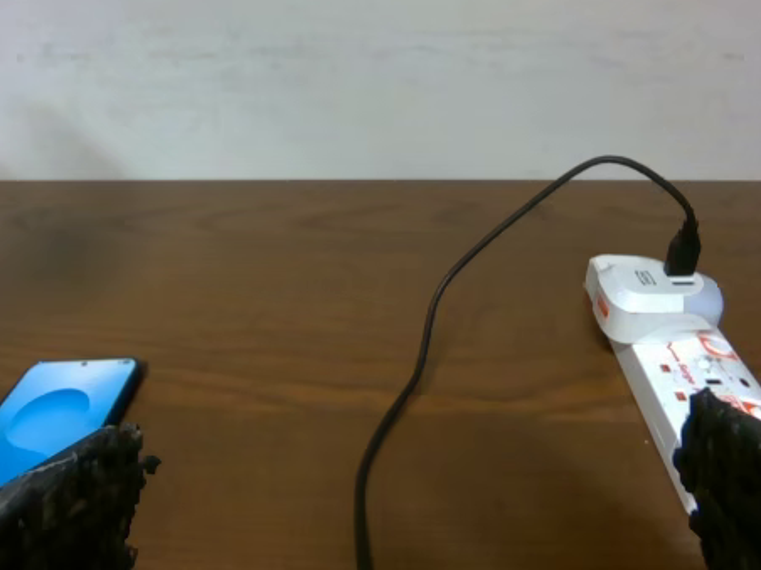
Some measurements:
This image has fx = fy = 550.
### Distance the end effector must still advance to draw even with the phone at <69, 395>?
approximately 19 centimeters

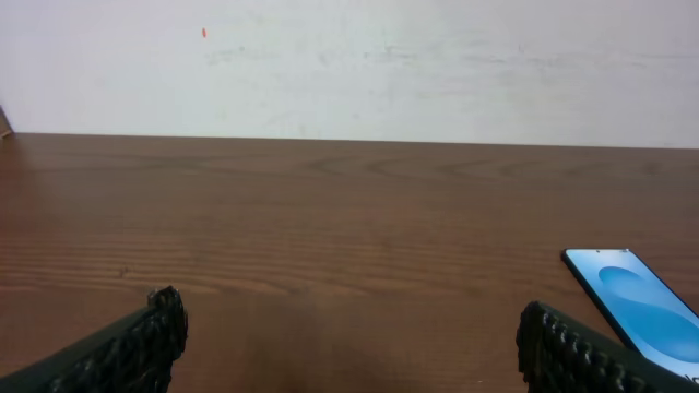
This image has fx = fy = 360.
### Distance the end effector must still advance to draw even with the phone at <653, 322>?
approximately 15 centimeters

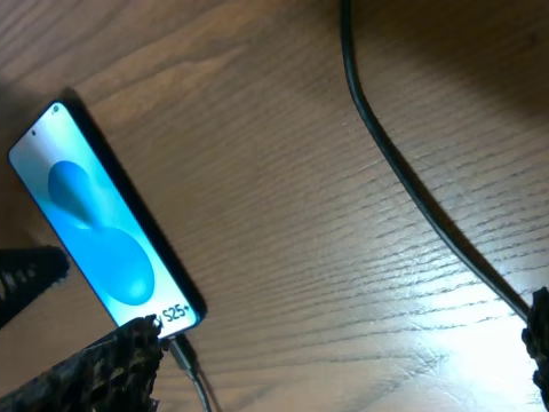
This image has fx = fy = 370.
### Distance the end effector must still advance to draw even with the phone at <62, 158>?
approximately 14 centimeters

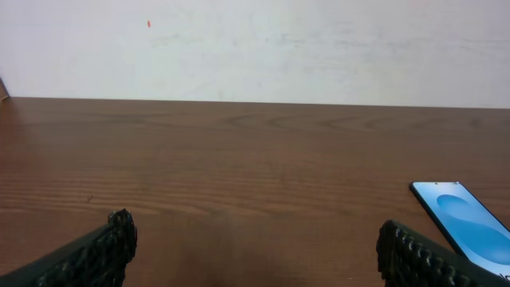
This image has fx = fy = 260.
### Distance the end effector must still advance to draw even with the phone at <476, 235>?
approximately 15 centimeters

